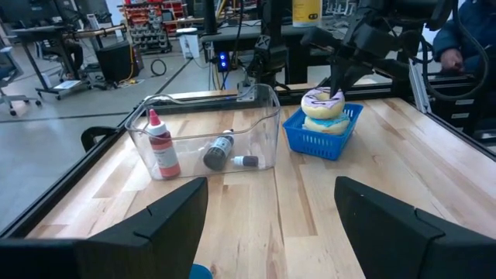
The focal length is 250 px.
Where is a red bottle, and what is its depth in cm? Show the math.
Location: (160, 140)
Endpoints: (151, 109), (172, 176)
Apparent size = √((172 − 151)² + (176 − 109)²) = 70 px
Actual size ≈ 11.9 cm
Distance = focal length × actual size / apparent size = 250 × 11.9 / 70 = 42.5 cm
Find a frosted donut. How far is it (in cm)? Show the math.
Location: (322, 107)
Endpoints: (301, 103), (344, 103)
Apparent size = 344 − 301 = 43 px
Actual size ≈ 7.5 cm
Distance = focal length × actual size / apparent size = 250 × 7.5 / 43 = 43.6 cm
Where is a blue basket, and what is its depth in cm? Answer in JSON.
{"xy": [315, 143], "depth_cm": 44.6}
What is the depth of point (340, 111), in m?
0.442
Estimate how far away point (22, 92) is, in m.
3.682
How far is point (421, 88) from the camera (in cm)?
60.4
